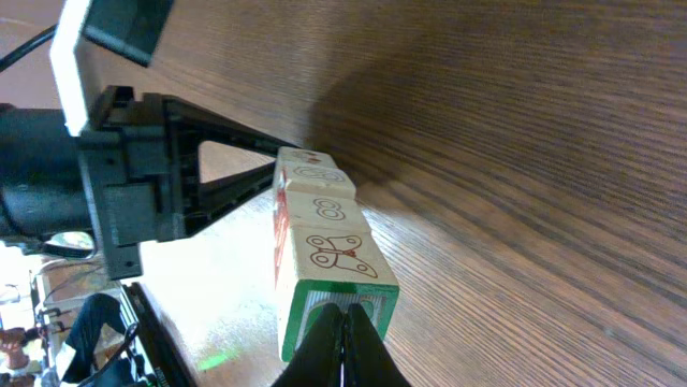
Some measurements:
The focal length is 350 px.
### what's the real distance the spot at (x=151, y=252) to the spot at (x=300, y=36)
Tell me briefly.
I'd say 38.3 centimeters.

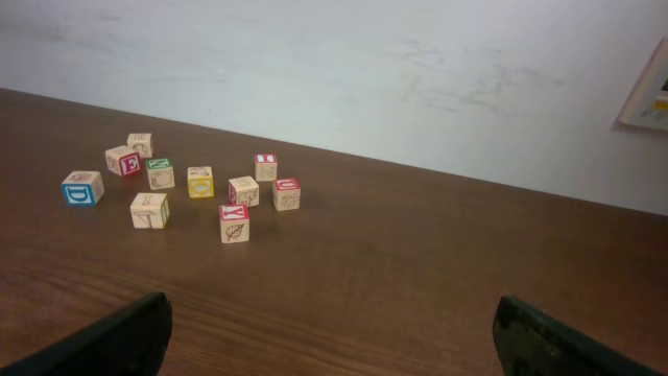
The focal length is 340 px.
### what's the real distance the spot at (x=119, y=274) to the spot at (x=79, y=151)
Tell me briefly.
I'd say 30.0 centimeters.

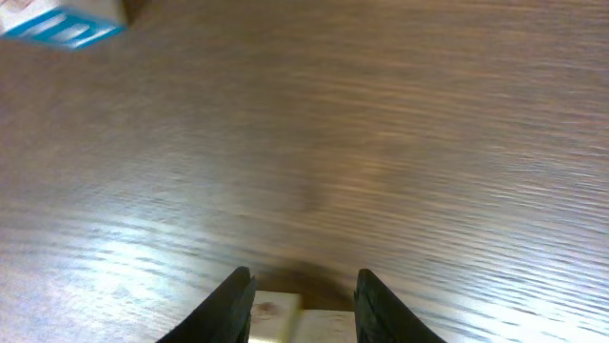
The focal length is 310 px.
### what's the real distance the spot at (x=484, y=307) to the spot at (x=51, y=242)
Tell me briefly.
I'd say 21.4 centimeters.

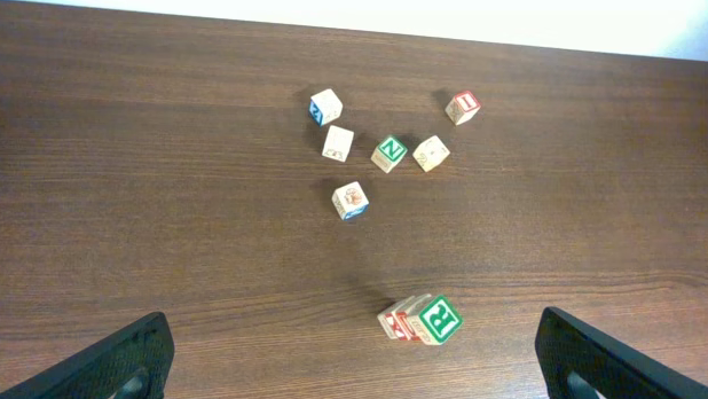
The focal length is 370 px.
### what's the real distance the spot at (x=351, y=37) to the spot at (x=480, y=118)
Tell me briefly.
I'd say 23.1 centimeters.

